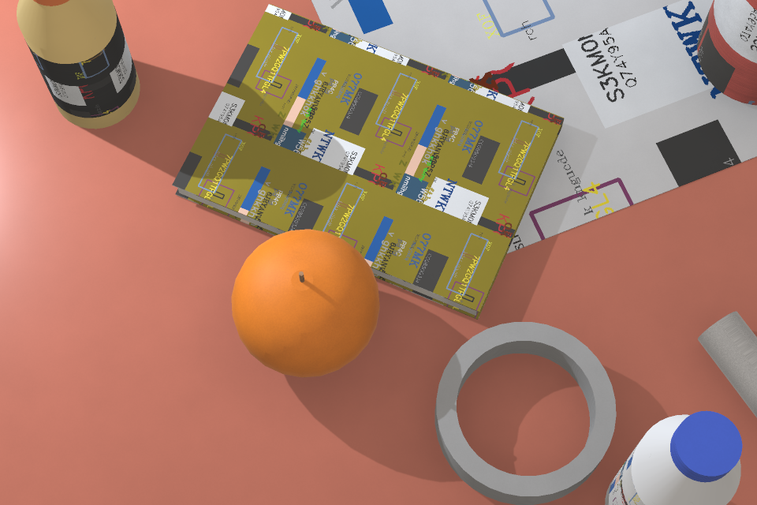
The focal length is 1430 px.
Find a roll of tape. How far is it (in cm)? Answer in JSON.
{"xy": [550, 349], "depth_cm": 79.9}
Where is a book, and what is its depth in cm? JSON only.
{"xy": [371, 157], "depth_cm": 84.4}
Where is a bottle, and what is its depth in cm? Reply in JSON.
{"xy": [681, 463], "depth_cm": 64.4}
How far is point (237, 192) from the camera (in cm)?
83.6
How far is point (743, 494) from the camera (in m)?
0.79
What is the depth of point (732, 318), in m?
0.80
